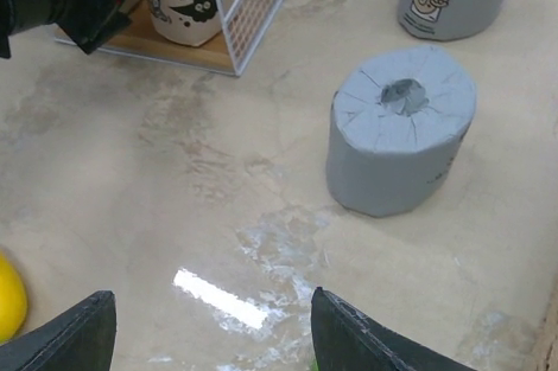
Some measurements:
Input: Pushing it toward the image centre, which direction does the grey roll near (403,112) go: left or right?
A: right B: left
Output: B: left
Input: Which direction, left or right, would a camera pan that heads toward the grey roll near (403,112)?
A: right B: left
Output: A: right
